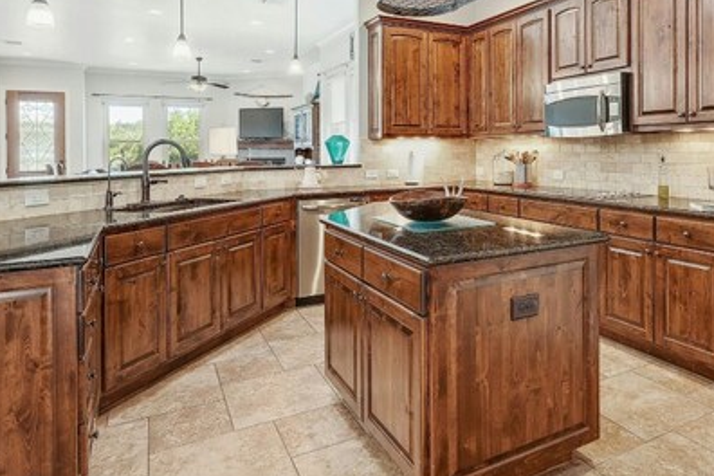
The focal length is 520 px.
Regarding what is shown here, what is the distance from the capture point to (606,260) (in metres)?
3.26

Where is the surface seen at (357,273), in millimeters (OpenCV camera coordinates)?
(21, 145, 2323)

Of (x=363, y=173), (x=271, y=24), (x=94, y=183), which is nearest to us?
(x=94, y=183)

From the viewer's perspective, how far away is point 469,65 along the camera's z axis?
203 inches

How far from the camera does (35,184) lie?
3.17m

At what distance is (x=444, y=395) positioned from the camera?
180 centimetres

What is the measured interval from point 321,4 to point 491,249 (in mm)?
5644

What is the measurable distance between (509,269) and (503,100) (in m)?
3.32

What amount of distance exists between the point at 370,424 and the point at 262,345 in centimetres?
167

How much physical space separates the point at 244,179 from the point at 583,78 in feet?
9.83

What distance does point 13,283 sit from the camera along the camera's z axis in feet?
6.36

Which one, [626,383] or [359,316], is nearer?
[359,316]

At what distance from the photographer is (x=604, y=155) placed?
4.05 metres

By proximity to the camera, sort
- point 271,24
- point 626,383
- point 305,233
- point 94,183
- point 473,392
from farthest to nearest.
point 271,24, point 305,233, point 94,183, point 626,383, point 473,392

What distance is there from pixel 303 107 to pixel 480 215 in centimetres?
807

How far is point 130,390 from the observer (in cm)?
313

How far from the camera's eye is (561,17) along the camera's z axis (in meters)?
3.93

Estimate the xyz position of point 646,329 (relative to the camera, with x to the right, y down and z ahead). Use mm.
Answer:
(1787, 563, 3044)

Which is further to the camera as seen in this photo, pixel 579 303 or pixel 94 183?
pixel 94 183

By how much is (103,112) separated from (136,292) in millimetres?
9866

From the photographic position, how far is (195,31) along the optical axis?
26.9ft

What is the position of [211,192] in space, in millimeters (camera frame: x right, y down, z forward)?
(-1125, -390, 4424)

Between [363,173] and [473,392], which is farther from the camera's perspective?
[363,173]
